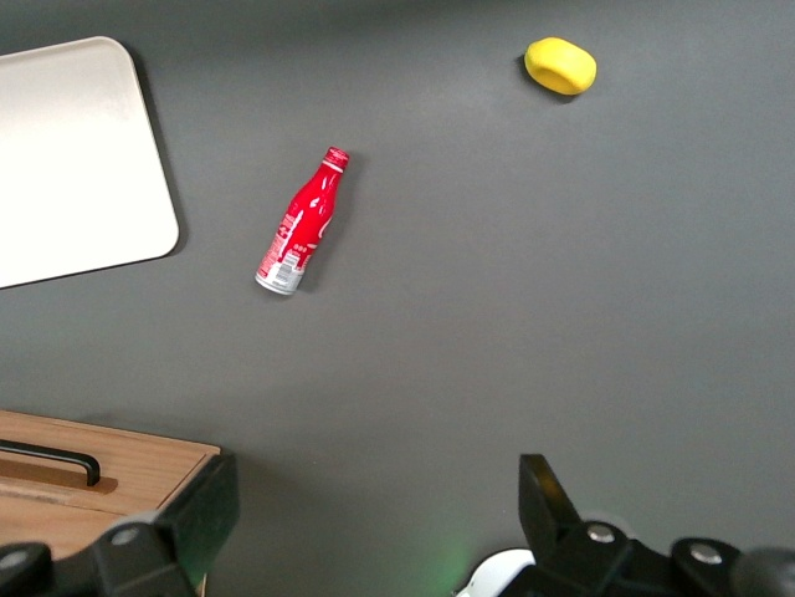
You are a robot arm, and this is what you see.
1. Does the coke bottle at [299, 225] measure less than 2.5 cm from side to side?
no
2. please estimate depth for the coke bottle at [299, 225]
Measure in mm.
579 mm
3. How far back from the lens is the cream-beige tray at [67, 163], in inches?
23.8 in
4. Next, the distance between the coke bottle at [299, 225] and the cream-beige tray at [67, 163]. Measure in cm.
31.6 cm
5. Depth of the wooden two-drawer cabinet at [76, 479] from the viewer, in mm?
540 mm
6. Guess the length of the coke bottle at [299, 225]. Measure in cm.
19.0 cm
